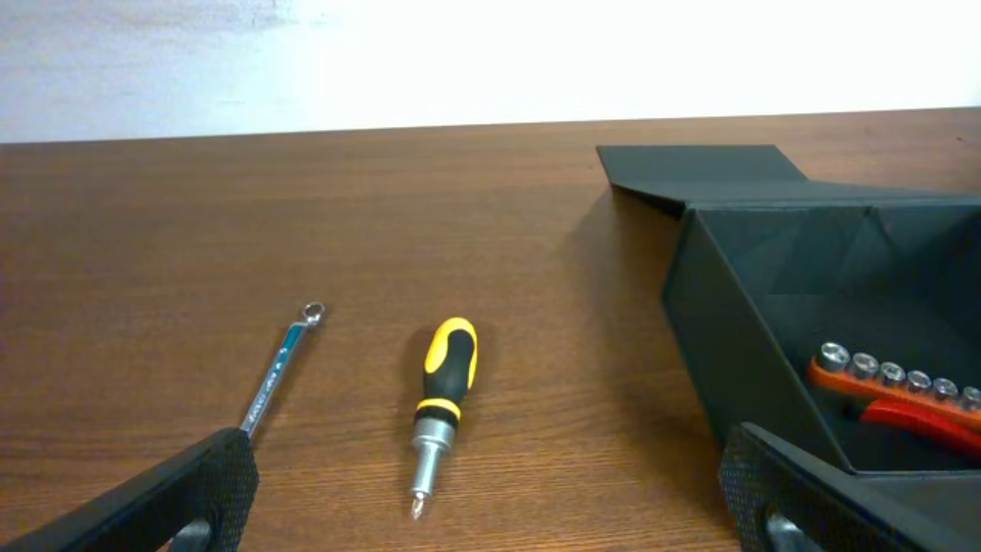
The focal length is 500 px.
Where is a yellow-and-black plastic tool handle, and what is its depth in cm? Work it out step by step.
Pixel: (451, 359)
Edges: (424, 365), (474, 375)
Size in pixels = √((474 - 424)² + (375 - 365)²) = 51 px
Physical size ≈ 2.9 cm
Distance from the camera = focal length · physical size / size in pixels = 500 · 2.9 / 51 = 28.4 cm
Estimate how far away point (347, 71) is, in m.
0.538
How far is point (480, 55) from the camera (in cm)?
54.3
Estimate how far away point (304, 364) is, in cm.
31.9
